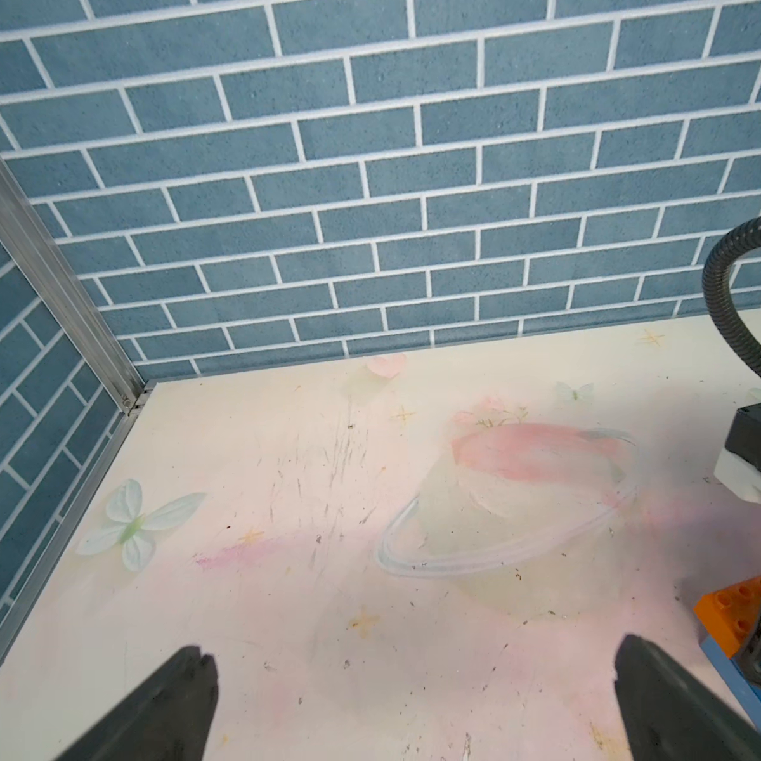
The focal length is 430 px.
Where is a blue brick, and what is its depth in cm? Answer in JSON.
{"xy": [422, 70], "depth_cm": 39.4}
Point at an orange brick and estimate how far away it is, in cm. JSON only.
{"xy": [730, 606], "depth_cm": 26.7}
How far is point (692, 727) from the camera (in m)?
0.067
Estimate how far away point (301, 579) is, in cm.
35.5
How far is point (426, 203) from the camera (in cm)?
47.1
